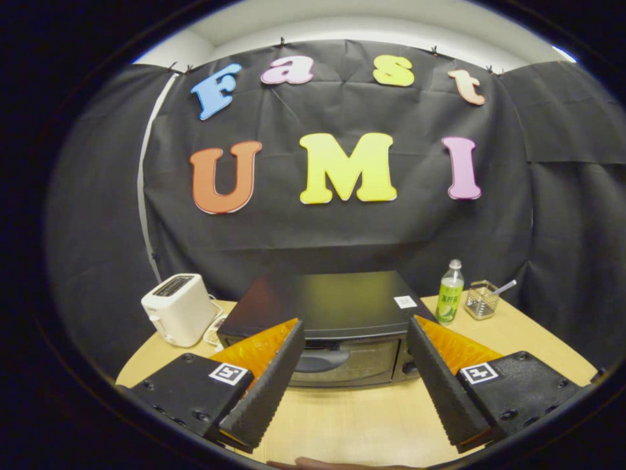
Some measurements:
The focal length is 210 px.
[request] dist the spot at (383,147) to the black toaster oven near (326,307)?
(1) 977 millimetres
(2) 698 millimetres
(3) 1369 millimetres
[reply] 2
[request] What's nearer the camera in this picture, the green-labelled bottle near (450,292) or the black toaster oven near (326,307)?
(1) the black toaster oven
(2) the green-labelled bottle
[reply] 1
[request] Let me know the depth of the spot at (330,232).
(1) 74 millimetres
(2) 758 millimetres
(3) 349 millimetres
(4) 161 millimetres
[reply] 2
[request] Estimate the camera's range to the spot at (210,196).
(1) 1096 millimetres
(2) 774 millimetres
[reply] 2
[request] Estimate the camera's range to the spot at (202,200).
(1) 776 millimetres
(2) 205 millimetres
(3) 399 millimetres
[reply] 1
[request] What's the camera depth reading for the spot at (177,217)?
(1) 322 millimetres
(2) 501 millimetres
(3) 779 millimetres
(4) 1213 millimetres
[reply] 3
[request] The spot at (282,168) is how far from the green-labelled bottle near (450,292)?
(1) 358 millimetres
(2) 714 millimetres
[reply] 2
